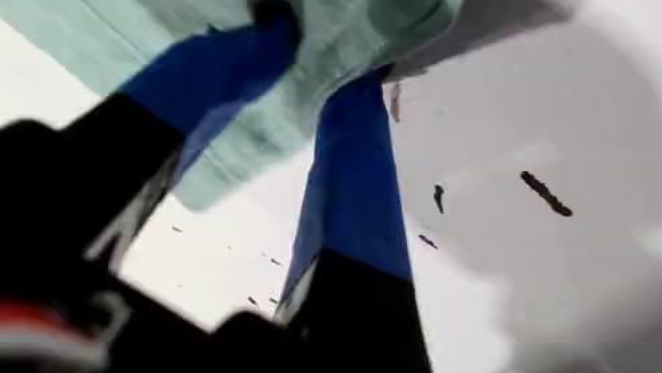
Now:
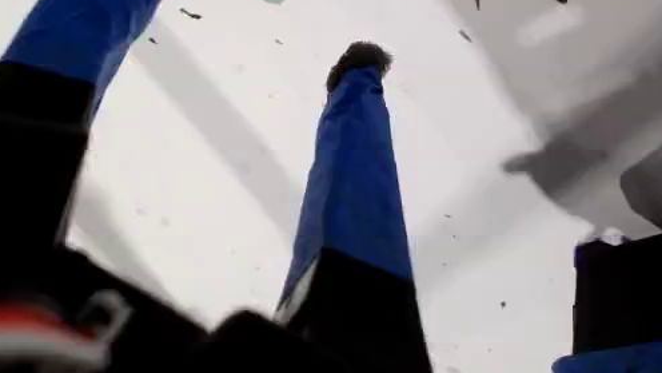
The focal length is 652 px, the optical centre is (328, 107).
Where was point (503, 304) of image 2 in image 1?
out of view
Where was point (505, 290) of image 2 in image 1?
out of view
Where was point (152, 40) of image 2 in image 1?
out of view
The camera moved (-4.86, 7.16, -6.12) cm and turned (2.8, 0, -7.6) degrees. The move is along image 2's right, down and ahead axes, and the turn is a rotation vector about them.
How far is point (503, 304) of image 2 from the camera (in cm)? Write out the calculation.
Match in image 1: out of view, so can't triangulate
Depth ~ 30.1 cm
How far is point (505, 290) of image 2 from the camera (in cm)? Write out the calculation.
Match in image 1: out of view, so can't triangulate
Depth ~ 29.4 cm
